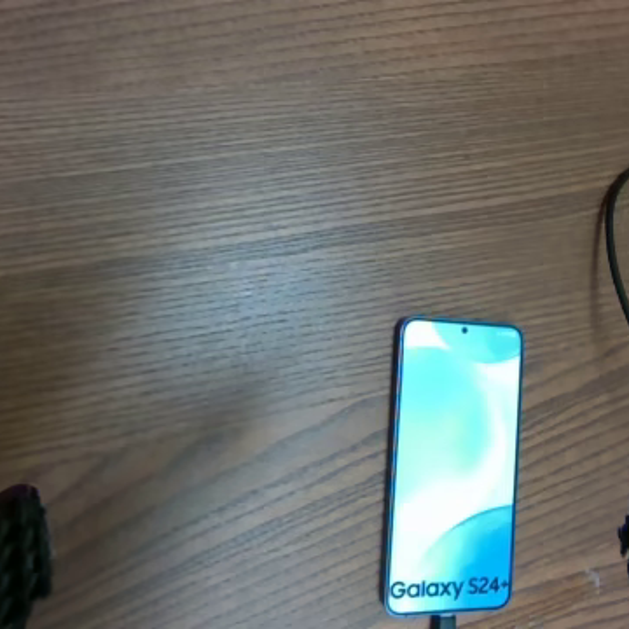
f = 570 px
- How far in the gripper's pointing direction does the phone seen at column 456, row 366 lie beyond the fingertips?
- About 19.5 centimeters.
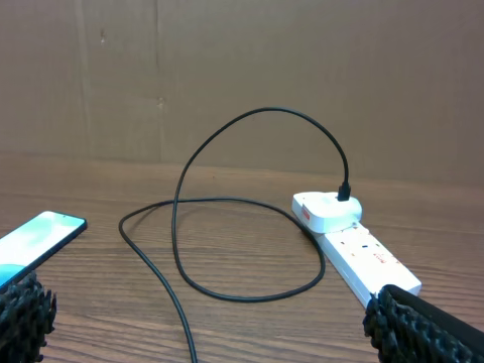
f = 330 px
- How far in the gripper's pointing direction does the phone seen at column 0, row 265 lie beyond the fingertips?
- About 21.2 centimeters.
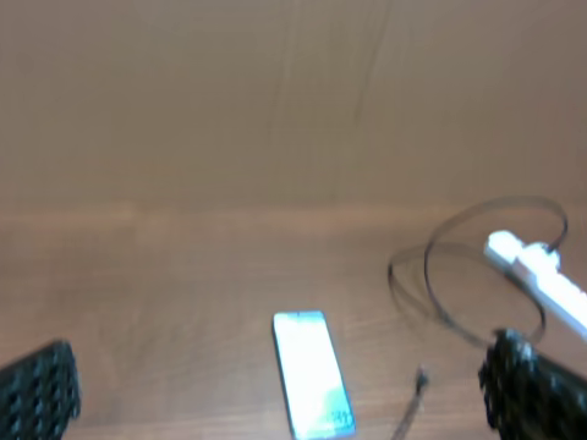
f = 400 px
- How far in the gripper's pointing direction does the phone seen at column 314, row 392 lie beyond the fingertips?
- About 26.6 centimeters.
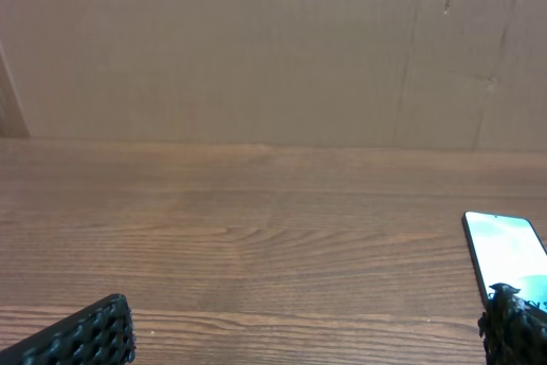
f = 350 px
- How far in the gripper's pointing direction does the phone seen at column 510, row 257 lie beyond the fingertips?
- About 21.4 centimeters.
